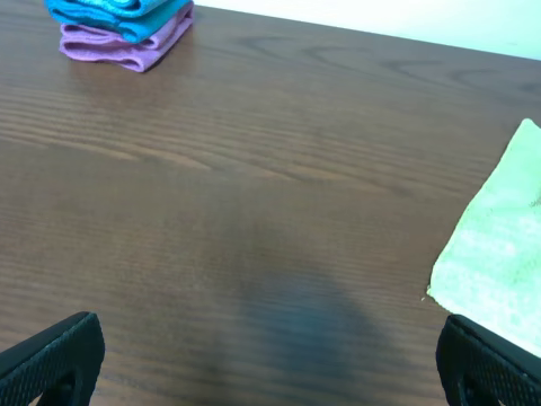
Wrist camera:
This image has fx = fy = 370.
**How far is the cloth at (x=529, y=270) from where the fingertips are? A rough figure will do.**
285 mm

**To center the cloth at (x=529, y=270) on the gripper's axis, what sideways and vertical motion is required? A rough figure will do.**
right by 209 mm and down by 102 mm

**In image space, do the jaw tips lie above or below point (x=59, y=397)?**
above

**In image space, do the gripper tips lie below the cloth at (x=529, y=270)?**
yes

